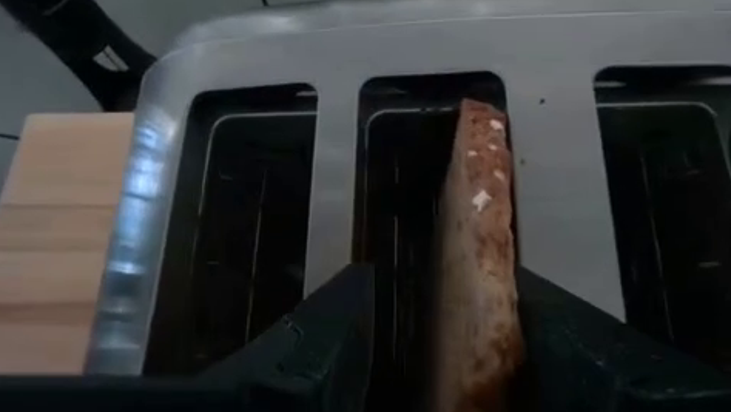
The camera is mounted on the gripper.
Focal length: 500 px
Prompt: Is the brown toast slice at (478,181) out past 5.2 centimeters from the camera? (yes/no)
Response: Yes

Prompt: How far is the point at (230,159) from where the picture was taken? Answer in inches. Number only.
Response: 5.2

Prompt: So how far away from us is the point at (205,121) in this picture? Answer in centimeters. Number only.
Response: 12.5

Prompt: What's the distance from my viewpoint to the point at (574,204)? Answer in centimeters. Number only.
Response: 10.3

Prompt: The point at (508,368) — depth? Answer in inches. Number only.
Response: 3.1

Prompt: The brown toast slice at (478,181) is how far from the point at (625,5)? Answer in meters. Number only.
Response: 0.066

